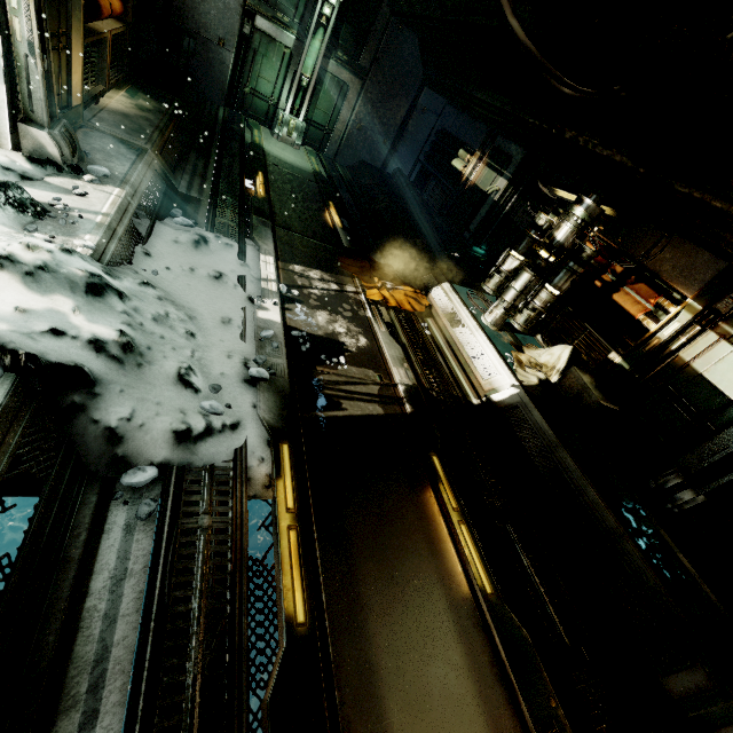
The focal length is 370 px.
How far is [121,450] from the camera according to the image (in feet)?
8.37

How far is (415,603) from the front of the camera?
2.84 m

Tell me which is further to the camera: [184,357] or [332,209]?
[332,209]

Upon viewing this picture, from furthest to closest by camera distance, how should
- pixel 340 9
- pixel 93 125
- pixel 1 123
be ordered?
pixel 340 9, pixel 93 125, pixel 1 123

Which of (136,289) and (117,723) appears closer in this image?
(117,723)

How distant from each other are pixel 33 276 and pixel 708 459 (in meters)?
7.29

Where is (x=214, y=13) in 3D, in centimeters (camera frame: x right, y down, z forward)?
(-393, -915, 949)

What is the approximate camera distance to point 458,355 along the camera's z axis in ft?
20.3

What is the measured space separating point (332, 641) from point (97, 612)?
139cm

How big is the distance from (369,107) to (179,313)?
11395 mm

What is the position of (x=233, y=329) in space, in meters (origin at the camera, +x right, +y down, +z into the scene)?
(-1.47, -0.41, 4.05)

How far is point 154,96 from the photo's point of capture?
7.19 m

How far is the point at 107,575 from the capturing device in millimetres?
2117

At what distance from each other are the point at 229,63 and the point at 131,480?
40.2 ft

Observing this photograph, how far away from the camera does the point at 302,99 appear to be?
35.9 feet

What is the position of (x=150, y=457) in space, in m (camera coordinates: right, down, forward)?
(-1.55, 0.65, 2.63)

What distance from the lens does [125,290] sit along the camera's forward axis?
3229 mm

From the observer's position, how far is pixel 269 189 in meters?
7.79

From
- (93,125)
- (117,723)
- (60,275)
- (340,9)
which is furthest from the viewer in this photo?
(340,9)

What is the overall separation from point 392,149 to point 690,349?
1112cm

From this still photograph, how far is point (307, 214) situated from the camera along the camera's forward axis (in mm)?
7754

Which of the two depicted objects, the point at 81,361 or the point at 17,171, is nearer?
the point at 81,361

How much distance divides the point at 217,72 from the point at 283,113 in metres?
1.99
